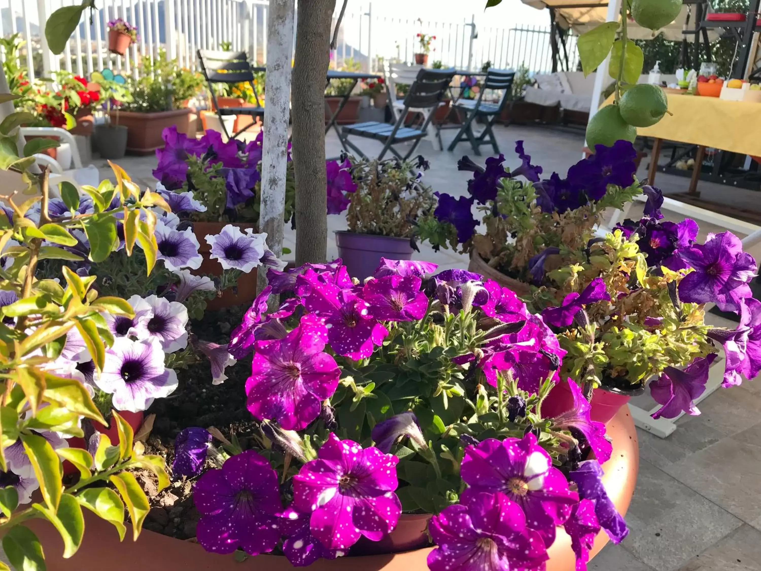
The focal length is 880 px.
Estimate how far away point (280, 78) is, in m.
1.214
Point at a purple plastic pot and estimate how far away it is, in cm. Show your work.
Location: (369, 251)
Opposite edges: (338, 253), (412, 249)
Size in the image = √((412 − 338)² + (253 − 249)²) = 74 px
Actual size ≈ 15.6 cm
Distance from the camera = focal length × actual size ÷ size in the image = 880 × 15.6 ÷ 74 = 185.5 cm
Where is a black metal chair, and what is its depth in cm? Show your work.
Location: (413, 100)
Opposite edges: (359, 155), (454, 71)
Size in the image = √((454 − 359)² + (155 − 71)²) = 127 px
Actual size ≈ 67.6 cm
Distance from the camera = focal length × actual size ÷ size in the image = 880 × 67.6 ÷ 127 = 468.4 cm
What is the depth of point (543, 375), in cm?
104.0
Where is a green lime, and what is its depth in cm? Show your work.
Location: (643, 105)
Opposite edges: (620, 112), (666, 98)
Size in the image = √((666 − 620)² + (112 − 98)²) = 48 px
Actual size ≈ 5.8 cm
Distance from the camera = focal length × actual size ÷ size in the image = 880 × 5.8 ÷ 48 = 106.3 cm
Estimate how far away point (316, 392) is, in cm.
94.4
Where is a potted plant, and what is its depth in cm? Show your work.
Location: (530, 211)
Opposite edges: (433, 244), (634, 173)
Size in the image = √((634 − 433)² + (244 − 173)²) = 213 px
Actual size ≈ 35.5 cm
Distance from the camera = focal length × actual size ÷ size in the image = 880 × 35.5 ÷ 213 = 146.7 cm
